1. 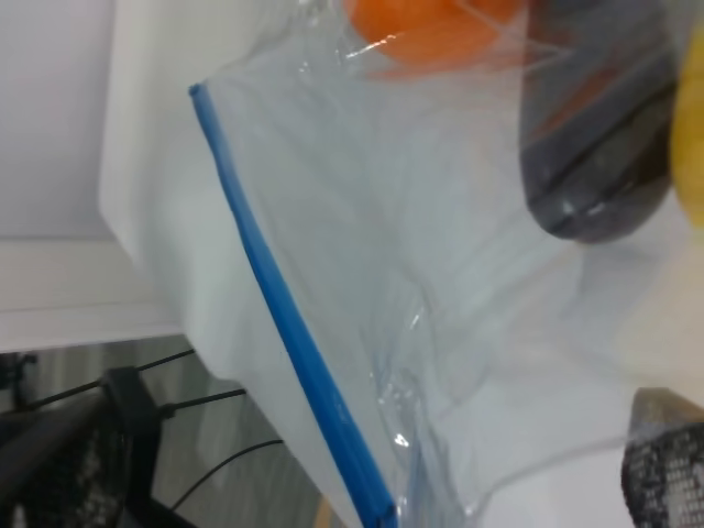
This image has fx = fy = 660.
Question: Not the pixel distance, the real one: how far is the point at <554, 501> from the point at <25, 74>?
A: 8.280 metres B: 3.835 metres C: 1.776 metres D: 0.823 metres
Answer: D

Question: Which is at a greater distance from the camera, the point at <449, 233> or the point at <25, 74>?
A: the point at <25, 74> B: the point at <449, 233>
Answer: A

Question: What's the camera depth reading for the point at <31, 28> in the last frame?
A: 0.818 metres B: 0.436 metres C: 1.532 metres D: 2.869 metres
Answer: A

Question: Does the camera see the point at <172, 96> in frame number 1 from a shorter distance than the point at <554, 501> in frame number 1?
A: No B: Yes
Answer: A

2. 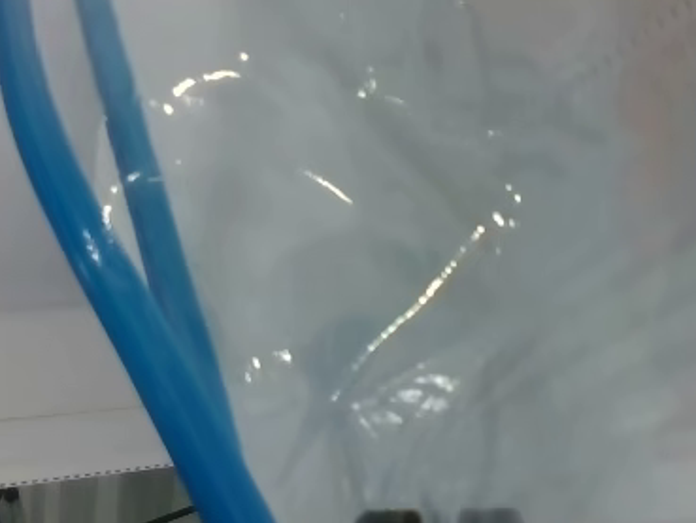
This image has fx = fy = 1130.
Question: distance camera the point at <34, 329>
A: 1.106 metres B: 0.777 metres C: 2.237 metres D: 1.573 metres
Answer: D

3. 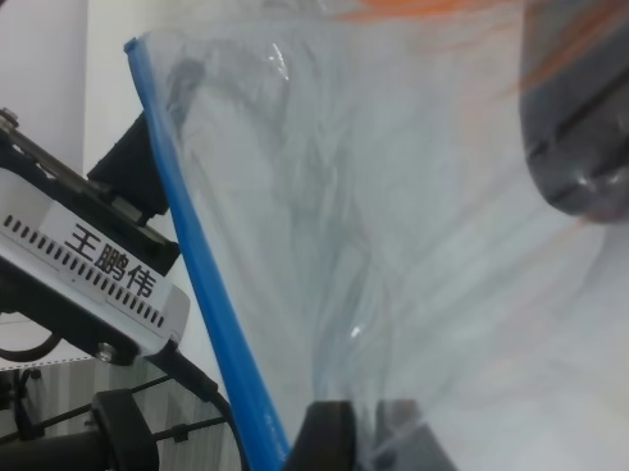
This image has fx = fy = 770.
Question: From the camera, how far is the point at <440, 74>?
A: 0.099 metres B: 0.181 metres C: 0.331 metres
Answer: C

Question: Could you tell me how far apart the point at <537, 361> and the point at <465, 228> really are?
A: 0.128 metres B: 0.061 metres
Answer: B

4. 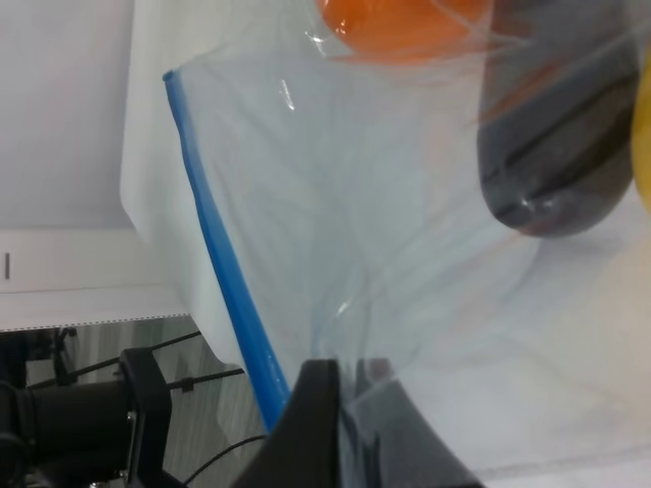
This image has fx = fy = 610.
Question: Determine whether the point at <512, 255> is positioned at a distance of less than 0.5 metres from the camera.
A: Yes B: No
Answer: A

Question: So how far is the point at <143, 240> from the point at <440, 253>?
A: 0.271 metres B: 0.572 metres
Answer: B

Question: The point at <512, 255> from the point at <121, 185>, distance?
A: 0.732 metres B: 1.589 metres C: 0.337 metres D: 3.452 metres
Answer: A

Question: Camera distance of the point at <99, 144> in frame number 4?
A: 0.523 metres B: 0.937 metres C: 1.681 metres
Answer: B

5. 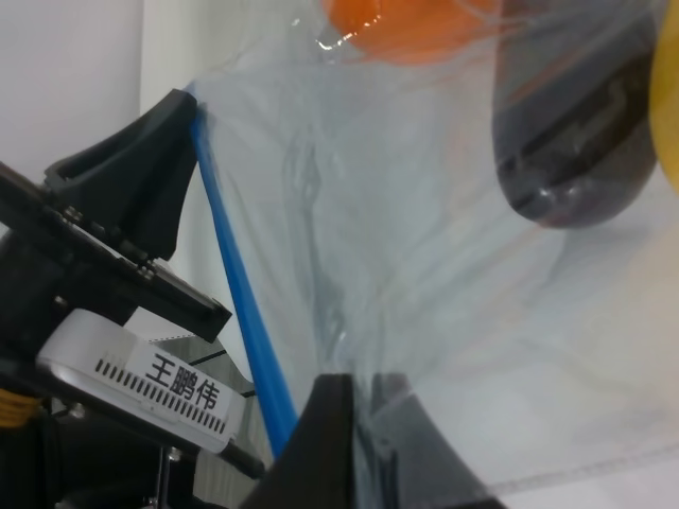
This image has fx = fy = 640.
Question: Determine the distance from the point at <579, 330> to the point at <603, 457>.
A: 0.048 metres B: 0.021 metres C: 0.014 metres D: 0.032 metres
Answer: A

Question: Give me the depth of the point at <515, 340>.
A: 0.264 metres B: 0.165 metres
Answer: A

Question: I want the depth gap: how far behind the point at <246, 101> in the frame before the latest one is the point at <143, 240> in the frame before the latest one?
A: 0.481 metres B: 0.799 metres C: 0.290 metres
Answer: C

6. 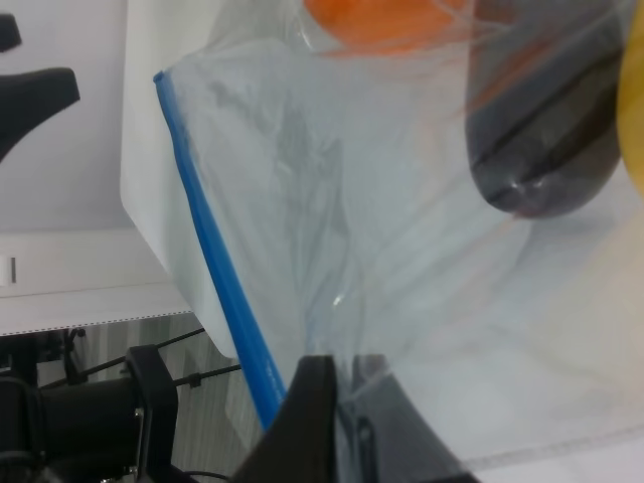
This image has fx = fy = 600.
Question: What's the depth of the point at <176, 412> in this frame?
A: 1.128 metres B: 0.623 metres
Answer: B

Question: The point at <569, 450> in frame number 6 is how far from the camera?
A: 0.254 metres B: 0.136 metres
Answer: A

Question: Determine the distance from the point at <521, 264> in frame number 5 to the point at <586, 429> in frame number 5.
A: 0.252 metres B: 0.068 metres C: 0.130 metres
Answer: B

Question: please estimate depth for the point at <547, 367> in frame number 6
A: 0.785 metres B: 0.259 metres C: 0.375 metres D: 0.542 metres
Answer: B

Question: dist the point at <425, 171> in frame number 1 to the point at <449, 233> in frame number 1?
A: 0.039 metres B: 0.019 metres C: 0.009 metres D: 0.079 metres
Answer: A

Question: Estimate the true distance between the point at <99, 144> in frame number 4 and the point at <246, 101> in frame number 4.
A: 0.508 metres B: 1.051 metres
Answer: A

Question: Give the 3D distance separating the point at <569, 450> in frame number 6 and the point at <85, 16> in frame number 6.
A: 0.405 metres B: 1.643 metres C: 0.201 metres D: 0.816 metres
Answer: D

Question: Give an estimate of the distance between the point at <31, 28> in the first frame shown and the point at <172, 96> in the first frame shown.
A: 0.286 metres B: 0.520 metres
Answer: A

